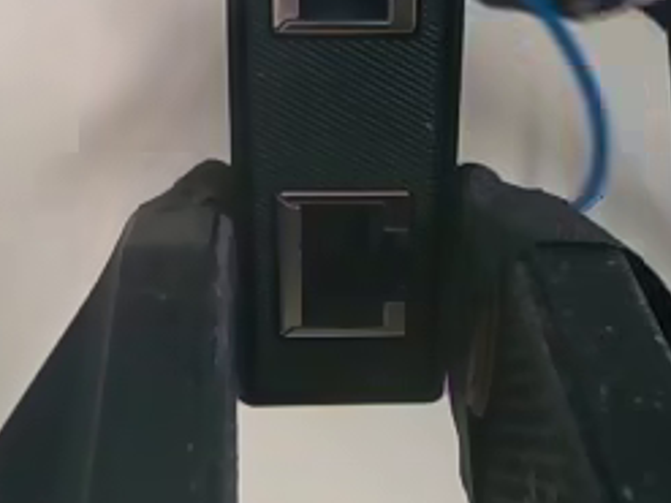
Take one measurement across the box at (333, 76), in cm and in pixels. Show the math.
Physical size ~ 2.0 cm
Edges: (229, 76), (460, 76)
Size in the image = 460 - 229 = 231 px
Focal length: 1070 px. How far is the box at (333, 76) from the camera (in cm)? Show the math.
Depth = focal length * physical size / size in the image = 1070 * 2.0 / 231 = 9.3 cm
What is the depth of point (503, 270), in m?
0.078
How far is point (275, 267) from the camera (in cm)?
9.5
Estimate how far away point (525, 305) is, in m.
0.073
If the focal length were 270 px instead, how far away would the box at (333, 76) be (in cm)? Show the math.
Depth = focal length * physical size / size in the image = 270 * 2.0 / 231 = 2.3 cm
